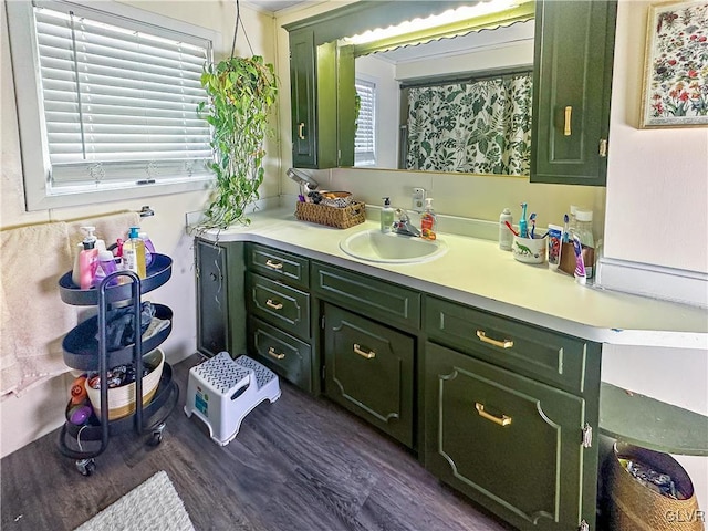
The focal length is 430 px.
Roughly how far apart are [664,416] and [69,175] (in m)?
2.46

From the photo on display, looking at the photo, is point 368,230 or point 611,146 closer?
point 611,146

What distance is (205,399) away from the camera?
6.39 ft

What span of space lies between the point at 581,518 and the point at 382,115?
6.24 feet

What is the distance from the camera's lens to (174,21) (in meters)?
2.17

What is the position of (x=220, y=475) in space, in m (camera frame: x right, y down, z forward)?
(-0.54, 0.85, 1.74)

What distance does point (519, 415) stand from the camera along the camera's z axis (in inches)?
53.1

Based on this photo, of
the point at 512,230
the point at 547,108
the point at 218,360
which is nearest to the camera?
the point at 547,108

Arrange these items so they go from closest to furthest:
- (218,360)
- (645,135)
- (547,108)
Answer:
(645,135)
(547,108)
(218,360)

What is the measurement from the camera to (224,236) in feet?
7.29

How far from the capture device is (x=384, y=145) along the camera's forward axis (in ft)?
7.53

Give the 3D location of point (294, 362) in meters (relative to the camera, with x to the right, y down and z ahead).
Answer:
(-0.30, 0.49, 2.17)

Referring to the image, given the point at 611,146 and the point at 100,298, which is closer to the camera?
the point at 611,146

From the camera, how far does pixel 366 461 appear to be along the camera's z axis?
180 cm

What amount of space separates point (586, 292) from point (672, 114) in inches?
22.0

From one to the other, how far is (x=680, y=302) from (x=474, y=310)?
593 millimetres

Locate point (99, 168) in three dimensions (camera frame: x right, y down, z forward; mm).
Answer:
(-1189, -451, 1987)

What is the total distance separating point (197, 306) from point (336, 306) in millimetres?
1065

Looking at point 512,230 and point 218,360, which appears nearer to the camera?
point 512,230

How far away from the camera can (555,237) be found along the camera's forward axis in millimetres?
1581

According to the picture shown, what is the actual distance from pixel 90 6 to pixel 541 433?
8.04ft

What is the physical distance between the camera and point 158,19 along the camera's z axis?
6.91 feet

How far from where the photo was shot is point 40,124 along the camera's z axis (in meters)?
1.76
